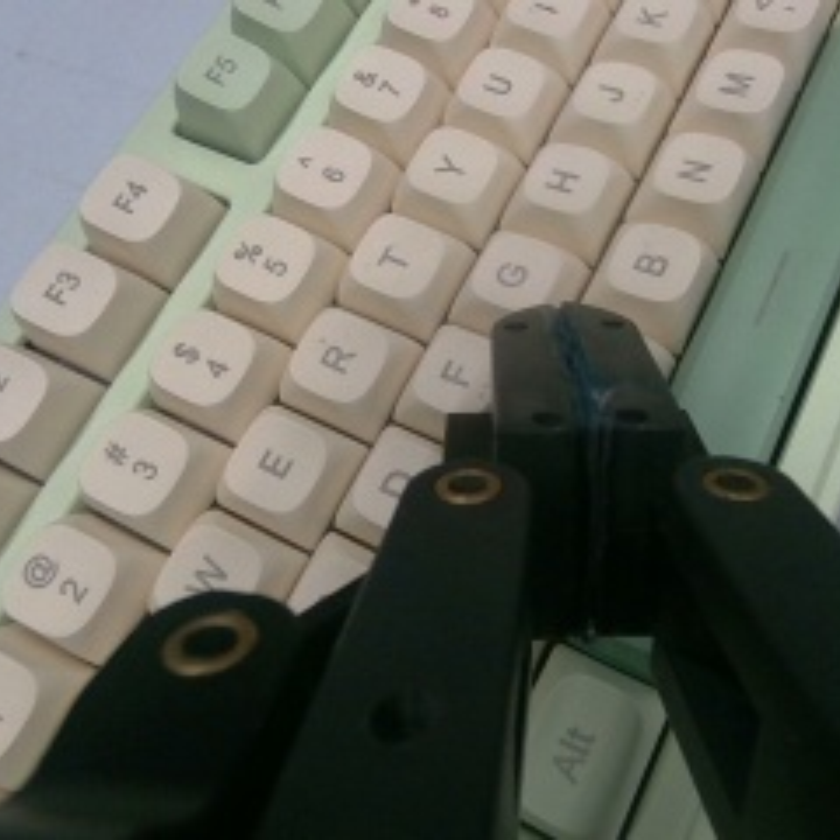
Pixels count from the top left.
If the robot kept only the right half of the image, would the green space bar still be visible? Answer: yes
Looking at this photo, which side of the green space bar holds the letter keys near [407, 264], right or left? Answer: left
